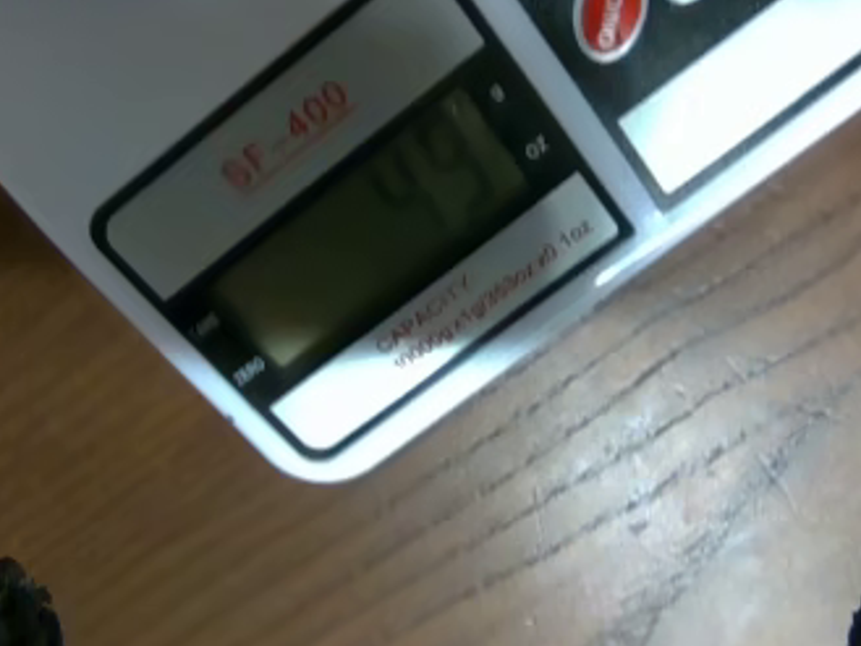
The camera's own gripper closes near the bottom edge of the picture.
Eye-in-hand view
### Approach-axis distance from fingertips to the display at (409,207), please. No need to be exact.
6 cm

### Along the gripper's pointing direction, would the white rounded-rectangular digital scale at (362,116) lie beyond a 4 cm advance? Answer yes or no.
yes

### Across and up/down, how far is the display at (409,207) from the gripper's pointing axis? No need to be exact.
left by 1 cm, then up by 3 cm

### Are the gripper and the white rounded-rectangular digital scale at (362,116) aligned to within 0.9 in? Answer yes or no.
no

